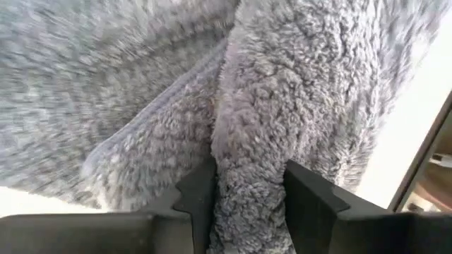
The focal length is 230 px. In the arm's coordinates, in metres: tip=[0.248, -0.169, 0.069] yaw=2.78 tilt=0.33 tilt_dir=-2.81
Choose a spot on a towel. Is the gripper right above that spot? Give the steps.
Towel: pixel (247, 177)
Going straight down, the gripper lands at: (249, 169)
Gap right in the image ~ -0.006 m
Gap up in the image ~ 0.002 m
Image right, in the arm's axes = (cos(yaw), sin(yaw)) = (cos(2.78), sin(2.78)) = (-0.935, 0.354)
Image up, in the arm's axes = (-sin(yaw), cos(yaw)) = (-0.354, -0.935)
Move = gap right * image right + gap up * image up = -0.006 * (-0.935, 0.354) + 0.002 * (-0.354, -0.935) = (0.005, -0.004) m
Goal = tip + move = (0.248, -0.169) + (0.005, -0.004) = (0.253, -0.173) m
Distance to move = sqrt(0.005**2 + (-0.004)**2) = 0.006 m
Lined up (within 0.02 m)? 0.006 < 0.02, so yes
